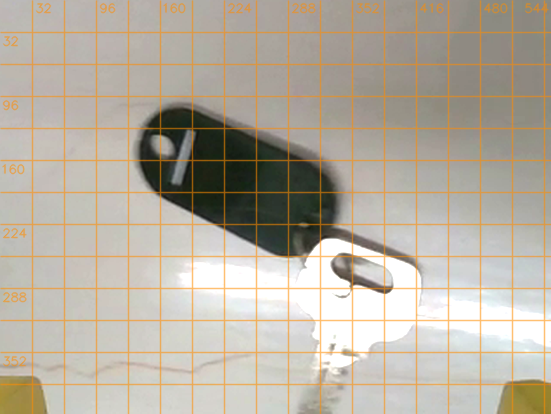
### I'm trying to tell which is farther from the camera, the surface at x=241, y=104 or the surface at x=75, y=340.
The surface at x=75, y=340.

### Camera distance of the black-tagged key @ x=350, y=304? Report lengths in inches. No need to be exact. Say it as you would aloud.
Six inches.

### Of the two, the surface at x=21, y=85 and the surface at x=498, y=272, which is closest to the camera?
The surface at x=498, y=272.

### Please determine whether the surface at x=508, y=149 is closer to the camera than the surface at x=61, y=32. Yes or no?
Yes.

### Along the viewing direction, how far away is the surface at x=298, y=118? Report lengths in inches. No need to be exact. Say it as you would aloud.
Six inches.

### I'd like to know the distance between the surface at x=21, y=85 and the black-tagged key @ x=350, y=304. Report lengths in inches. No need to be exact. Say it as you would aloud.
Four inches.

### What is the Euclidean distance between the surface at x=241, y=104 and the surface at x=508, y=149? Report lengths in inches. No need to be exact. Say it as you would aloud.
Two inches.

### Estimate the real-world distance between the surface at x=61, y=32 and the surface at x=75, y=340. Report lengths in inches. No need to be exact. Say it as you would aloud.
Three inches.

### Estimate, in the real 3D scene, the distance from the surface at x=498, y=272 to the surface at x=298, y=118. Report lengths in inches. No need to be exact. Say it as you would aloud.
Two inches.

